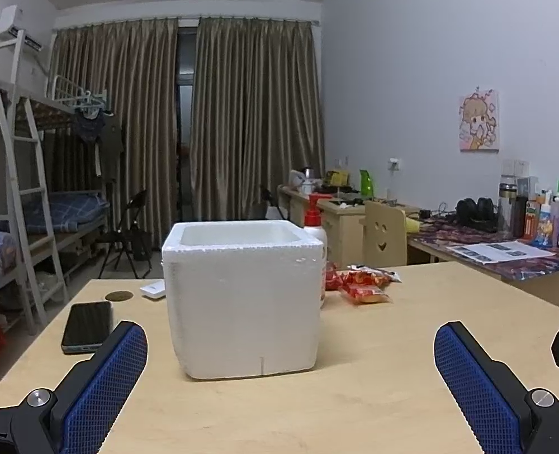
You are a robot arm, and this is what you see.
Operator: Range to the spot at pixel (29, 74)?
Robot: 106.9 inches
Operator: Which is the closer of the two, the white foam box seen at (246, 298) or the spot at pixel (212, 209)?
Robot: The white foam box seen at (246, 298)
Operator: What's the camera depth reading for the spot at pixel (271, 412)?
Robot: 12.3 inches
Operator: Distance of the spot at pixel (457, 271) relative to the dark phone seen at (88, 325)?
Robot: 31.3 inches
Operator: Along the viewing direction, how far away is the dark phone seen at (88, 325)?
Robot: 17.7 inches
Operator: Hey, which is nearer the camera, the wooden table seen at (287, 438) or the spot at pixel (457, 271)?
Robot: The wooden table seen at (287, 438)
